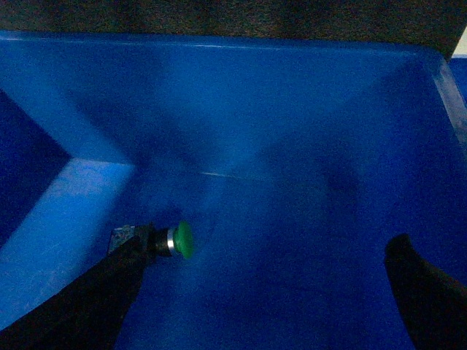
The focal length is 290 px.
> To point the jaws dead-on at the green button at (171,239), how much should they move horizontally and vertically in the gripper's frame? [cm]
7.3 cm to the left and 11.9 cm down
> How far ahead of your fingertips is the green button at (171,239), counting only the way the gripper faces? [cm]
13.4 cm
